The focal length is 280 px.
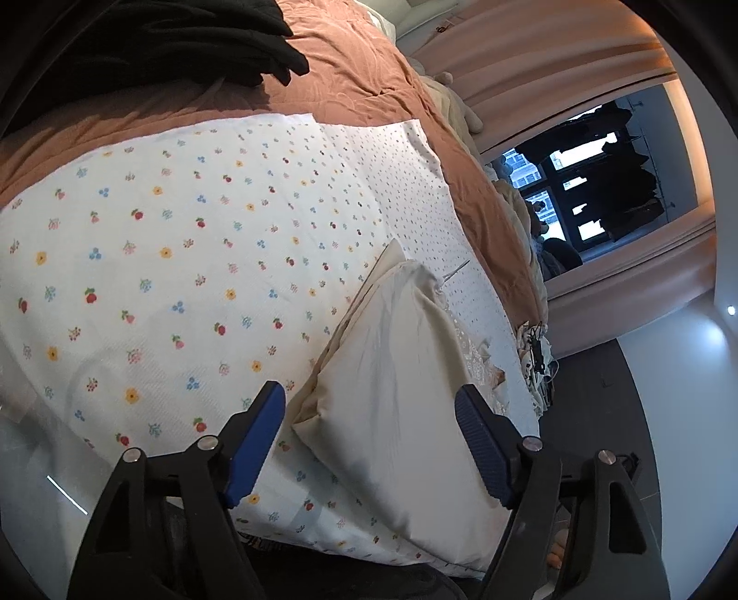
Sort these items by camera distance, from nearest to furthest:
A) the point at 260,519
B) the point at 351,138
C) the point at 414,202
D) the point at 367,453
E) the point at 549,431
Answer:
the point at 260,519 < the point at 367,453 < the point at 351,138 < the point at 414,202 < the point at 549,431

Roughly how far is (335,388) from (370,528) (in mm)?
123

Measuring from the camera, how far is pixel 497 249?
89.0cm

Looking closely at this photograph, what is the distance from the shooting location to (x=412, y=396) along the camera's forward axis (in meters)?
0.25

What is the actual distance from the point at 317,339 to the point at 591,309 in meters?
2.16

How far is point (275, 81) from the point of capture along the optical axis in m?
0.27

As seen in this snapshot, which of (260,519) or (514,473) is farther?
(260,519)

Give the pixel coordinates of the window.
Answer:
(573, 184)

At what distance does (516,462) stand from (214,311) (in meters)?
0.16

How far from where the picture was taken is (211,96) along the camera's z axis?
17.5 cm

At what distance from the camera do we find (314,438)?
0.521ft

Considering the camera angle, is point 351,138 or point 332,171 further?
point 351,138

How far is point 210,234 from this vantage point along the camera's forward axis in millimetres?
160

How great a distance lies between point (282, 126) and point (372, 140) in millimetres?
297

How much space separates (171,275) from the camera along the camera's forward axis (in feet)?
0.43

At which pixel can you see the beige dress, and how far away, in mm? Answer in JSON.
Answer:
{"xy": [401, 387], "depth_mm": 242}

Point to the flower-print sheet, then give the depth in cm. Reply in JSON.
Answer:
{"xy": [184, 258], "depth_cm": 13.9}

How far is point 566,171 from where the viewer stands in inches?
67.74

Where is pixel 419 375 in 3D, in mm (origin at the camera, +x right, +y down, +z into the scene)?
(55, 61, 278)

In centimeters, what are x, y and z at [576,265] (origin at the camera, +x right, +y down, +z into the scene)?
(161.0, -37.5, 171.0)
